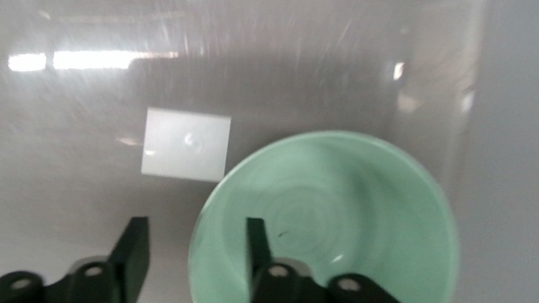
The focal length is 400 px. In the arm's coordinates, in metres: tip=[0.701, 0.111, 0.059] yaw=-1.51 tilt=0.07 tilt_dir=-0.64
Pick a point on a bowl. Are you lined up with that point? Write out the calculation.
Bowl: pixel (349, 234)
Going straight down, the gripper lands at: (196, 232)
Error right in the picture ≈ 0.086 m
Error up in the picture ≈ -0.015 m
Picture right, in the arm's axes = (cos(yaw), sin(yaw)) = (cos(-1.51), sin(-1.51)) = (0.061, -0.998)
Picture up, in the arm's axes = (-sin(yaw), cos(yaw)) = (0.998, 0.061)
Move = error right × picture right + error up × picture up = 0.086 × (0.061, -0.998) + (-0.015) × (0.998, 0.061) = (-0.010, -0.087) m
New position = tip + move = (0.701, 0.111) + (-0.010, -0.087) = (0.691, 0.024) m
Length of the move = √((-0.010)² + (-0.087)²) = 0.088 m
Lined up (within 0.02 m)? 0.088 ≥ 0.02, so no
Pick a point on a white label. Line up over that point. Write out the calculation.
White label: pixel (186, 144)
Going straight down, the gripper lands at: (196, 232)
Error right in the picture ≈ -0.005 m
Error up in the picture ≈ 0.039 m
Picture right, in the arm's axes = (cos(yaw), sin(yaw)) = (cos(-1.51), sin(-1.51)) = (0.061, -0.998)
Picture up, in the arm's axes = (-sin(yaw), cos(yaw)) = (0.998, 0.061)
Move = error right × picture right + error up × picture up = -0.005 × (0.061, -0.998) + 0.039 × (0.998, 0.061) = (0.039, 0.007) m
New position = tip + move = (0.701, 0.111) + (0.039, 0.007) = (0.740, 0.118) m
Length of the move = √(0.039² + 0.007²) = 0.040 m
Already lined up (within 0.02 m)? 0.040 ≥ 0.02, so no
